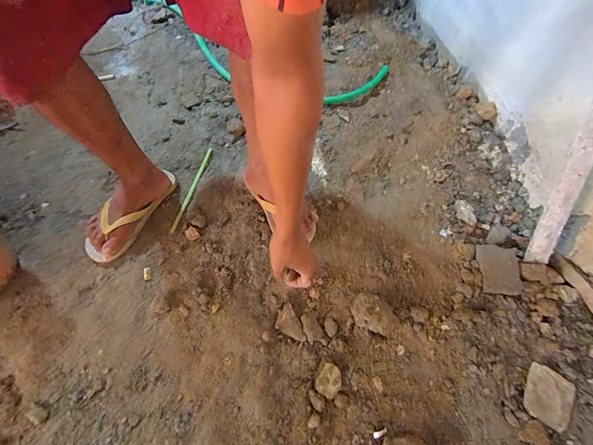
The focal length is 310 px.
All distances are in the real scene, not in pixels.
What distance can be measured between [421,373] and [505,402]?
13.9 centimetres

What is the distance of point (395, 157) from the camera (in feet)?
2.61

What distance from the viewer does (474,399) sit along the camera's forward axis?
1.779ft

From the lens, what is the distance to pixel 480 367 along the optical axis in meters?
0.56

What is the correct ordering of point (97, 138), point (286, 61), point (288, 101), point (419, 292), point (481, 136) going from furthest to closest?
point (481, 136), point (419, 292), point (97, 138), point (288, 101), point (286, 61)

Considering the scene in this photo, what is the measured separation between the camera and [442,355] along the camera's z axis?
1.895ft

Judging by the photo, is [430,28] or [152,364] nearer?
[152,364]

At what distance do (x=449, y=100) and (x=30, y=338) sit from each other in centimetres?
110.8

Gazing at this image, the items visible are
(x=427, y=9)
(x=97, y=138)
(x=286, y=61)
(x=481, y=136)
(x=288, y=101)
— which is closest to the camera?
(x=286, y=61)

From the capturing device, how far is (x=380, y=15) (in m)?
1.08

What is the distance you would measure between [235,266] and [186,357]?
0.617 ft

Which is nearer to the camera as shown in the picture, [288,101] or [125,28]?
[288,101]

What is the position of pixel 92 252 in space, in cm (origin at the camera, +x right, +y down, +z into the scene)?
(-41.3, 6.1, 62.4)

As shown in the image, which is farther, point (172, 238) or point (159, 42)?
point (159, 42)

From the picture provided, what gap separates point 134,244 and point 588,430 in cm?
87.9

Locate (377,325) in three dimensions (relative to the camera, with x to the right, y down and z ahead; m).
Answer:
(0.147, 0.186, 0.563)

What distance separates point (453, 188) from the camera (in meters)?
0.73

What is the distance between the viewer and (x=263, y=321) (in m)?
0.59

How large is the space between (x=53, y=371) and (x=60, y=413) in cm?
7.1

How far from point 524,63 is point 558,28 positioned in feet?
0.33

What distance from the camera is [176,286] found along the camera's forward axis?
24.35 inches

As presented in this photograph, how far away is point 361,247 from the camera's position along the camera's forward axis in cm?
67.5

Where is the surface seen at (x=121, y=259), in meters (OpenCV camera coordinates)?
(-0.358, 0.075, 0.634)
